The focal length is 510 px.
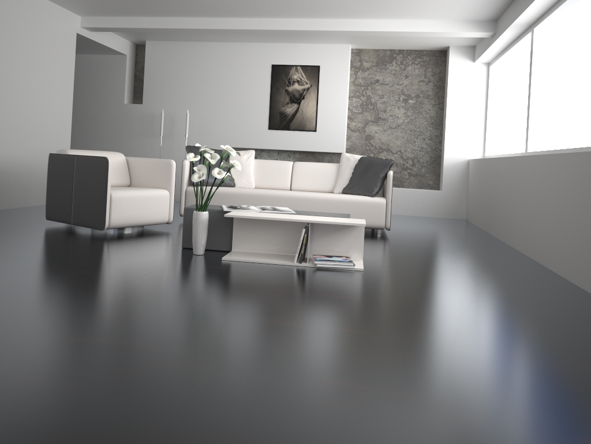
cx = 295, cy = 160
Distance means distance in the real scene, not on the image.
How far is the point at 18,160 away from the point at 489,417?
18.9 ft

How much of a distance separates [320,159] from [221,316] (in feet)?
19.0

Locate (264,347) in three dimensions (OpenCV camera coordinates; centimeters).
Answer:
(-12, 70, 191)

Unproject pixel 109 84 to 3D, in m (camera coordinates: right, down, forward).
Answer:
(-3.01, -1.24, 8.22)

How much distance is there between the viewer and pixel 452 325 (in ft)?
7.58

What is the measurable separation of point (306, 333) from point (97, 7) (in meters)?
5.64

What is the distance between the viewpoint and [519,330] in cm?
229

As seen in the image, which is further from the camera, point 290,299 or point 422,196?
point 422,196

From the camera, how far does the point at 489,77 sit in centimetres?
727

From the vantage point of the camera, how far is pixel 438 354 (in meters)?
1.95

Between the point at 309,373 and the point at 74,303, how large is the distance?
4.08ft

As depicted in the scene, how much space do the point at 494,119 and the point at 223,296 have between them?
19.0ft

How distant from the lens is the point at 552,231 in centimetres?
381

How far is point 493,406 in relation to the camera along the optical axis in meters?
1.54

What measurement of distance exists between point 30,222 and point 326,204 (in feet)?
9.37

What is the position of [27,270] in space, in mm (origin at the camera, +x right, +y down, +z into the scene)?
(-1533, 627, 2905)

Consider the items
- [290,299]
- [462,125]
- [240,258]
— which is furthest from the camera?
[462,125]

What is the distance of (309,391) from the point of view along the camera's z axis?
157 cm

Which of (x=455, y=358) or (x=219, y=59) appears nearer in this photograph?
(x=455, y=358)

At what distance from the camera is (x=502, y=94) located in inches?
287

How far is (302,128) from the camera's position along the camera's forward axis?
773cm

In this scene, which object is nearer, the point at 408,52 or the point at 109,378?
the point at 109,378

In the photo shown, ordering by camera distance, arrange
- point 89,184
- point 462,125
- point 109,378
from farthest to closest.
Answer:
1. point 462,125
2. point 89,184
3. point 109,378
